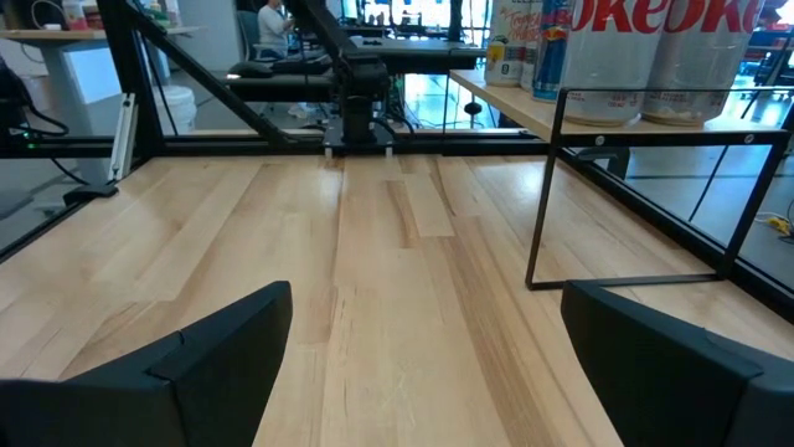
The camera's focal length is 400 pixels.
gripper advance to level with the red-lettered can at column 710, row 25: 25 cm
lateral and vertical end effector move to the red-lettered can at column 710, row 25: 23 cm right / 9 cm up
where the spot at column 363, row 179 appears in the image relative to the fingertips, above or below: above
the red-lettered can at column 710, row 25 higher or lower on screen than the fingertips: higher
